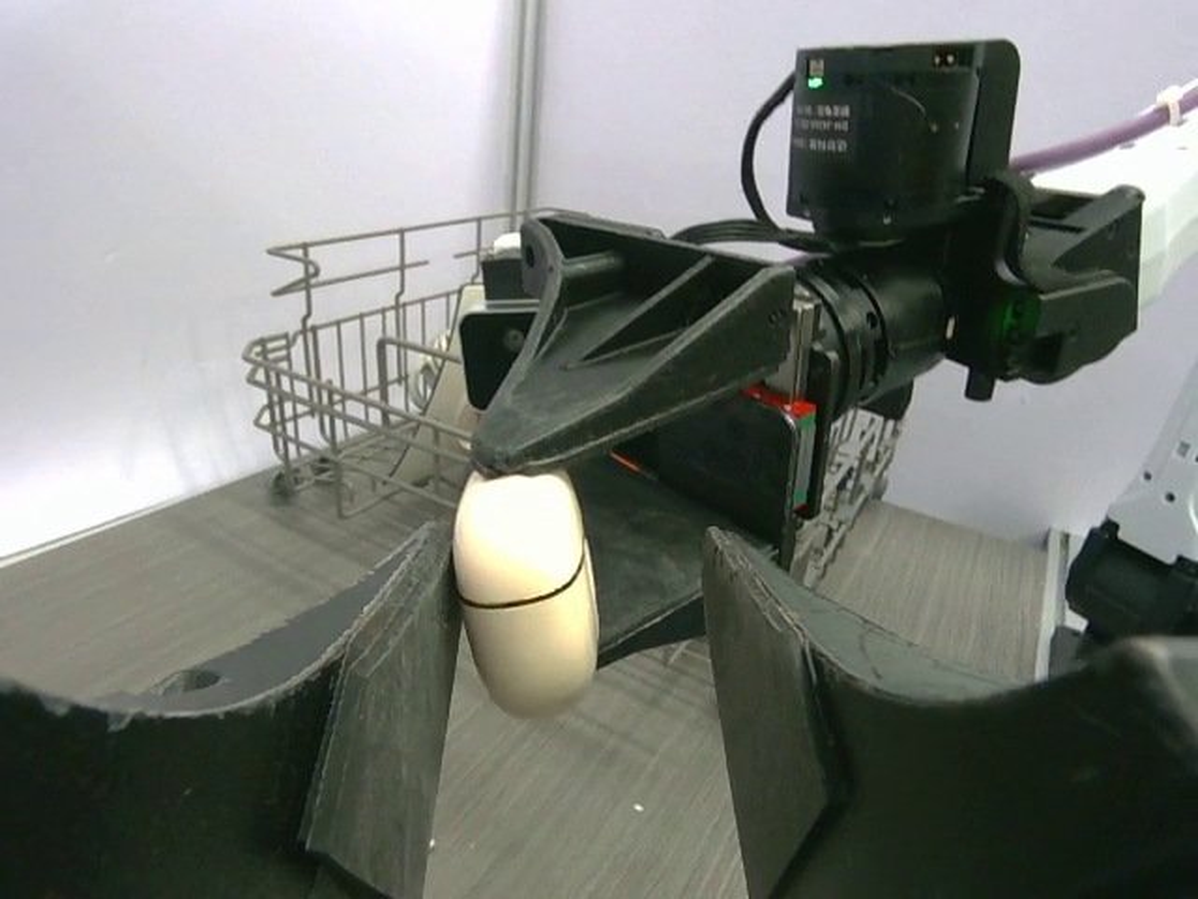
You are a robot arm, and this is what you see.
<question>need width of the case near x=528, y=590
I need it in metres.</question>
<answer>0.024 m</answer>
<question>What's the end-to-end length of the case near x=528, y=590?
A) 0.043 m
B) 0.162 m
C) 0.066 m
D) 0.104 m</question>
<answer>A)</answer>
